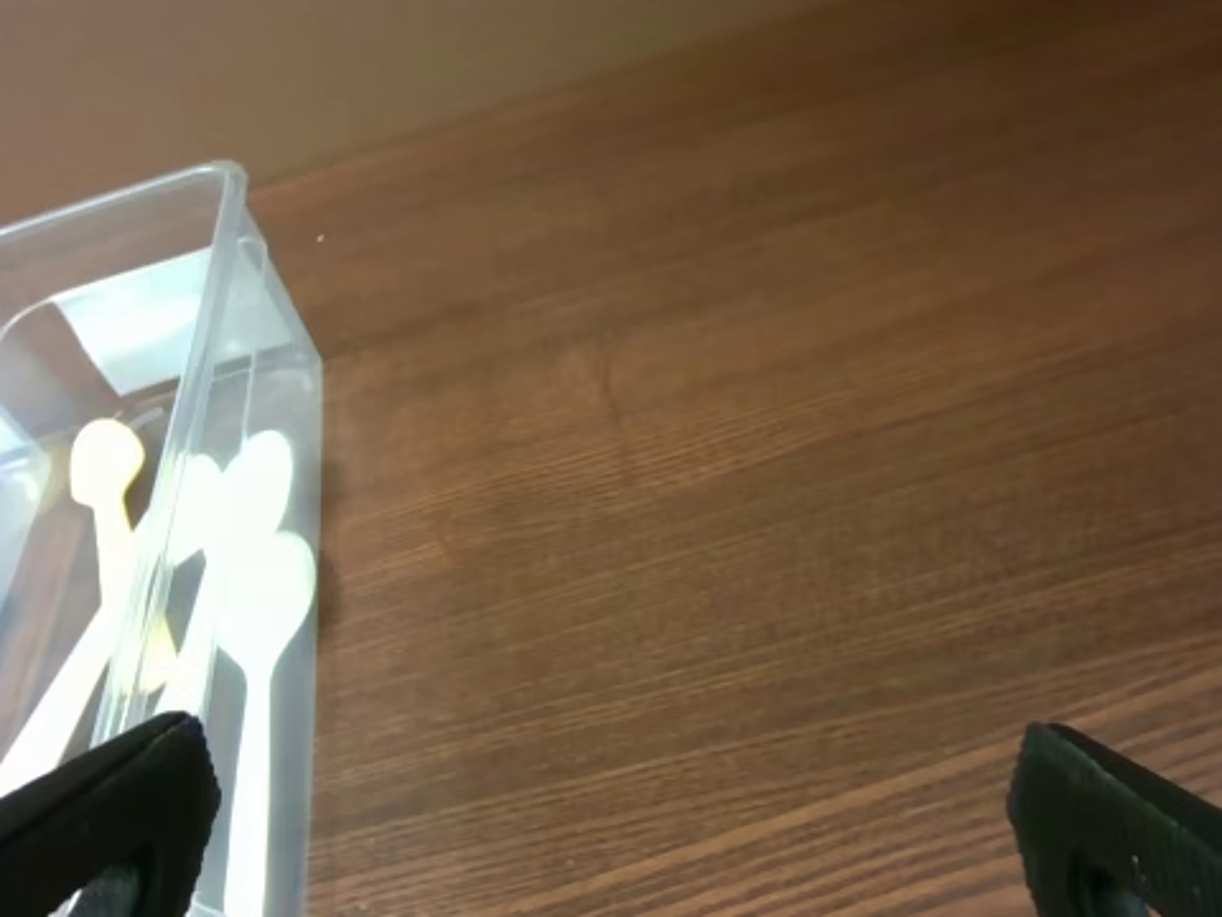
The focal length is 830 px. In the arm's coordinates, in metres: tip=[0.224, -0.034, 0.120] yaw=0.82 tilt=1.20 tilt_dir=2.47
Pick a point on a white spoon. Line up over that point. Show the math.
White spoon: pixel (276, 574)
Going straight down, the gripper lands: below the image
Offset right in the image ≈ -0.148 m
Offset up in the image ≈ 0.132 m
Image right, in the arm's axes = (cos(yaw), sin(yaw)) = (cos(0.82), sin(0.82)) = (0.682, 0.731)
Image up, in the arm's axes = (-sin(yaw), cos(yaw)) = (-0.731, 0.682)
Move = offset right * image right + offset up * image up = -0.148 * (0.682, 0.731) + 0.132 * (-0.731, 0.682) = (-0.197, -0.018) m
Target = tip + move = (0.224, -0.034) + (-0.197, -0.018) = (0.027, -0.052) m
Length of the move = sqrt((-0.197)^2 + (-0.018)^2) = 0.198 m
Lined up to begin with (within 0.02 m)? 0.198 >= 0.02, so no
